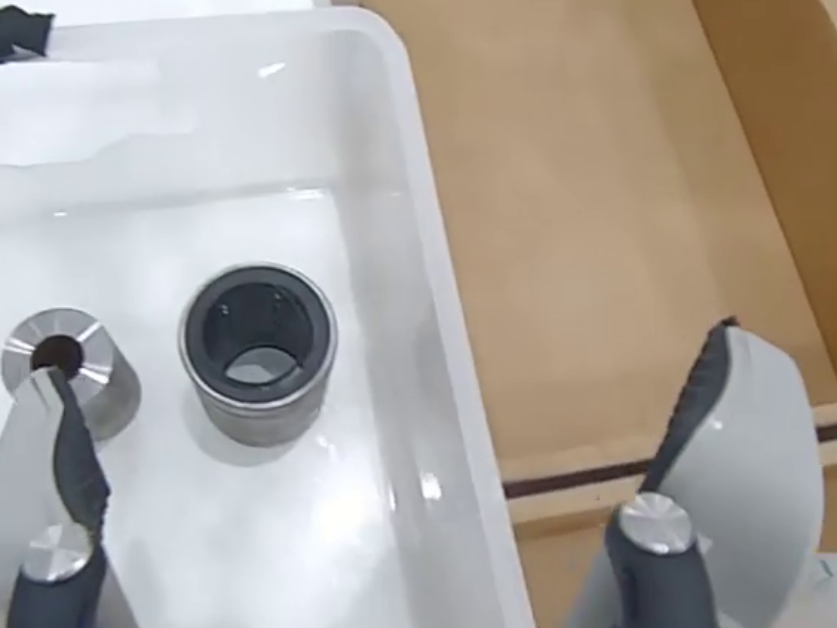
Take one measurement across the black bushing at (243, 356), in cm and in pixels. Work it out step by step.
True size ≈ 4.9 cm
Edges: (181, 356), (334, 356)
Size in the image = 334 − 181 = 153 px
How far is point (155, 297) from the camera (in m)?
0.307
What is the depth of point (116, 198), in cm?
31.2
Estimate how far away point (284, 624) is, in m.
0.273
